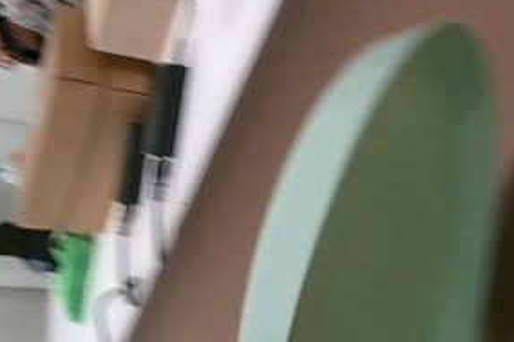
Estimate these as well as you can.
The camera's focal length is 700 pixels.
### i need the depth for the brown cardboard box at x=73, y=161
About 92.8 centimeters

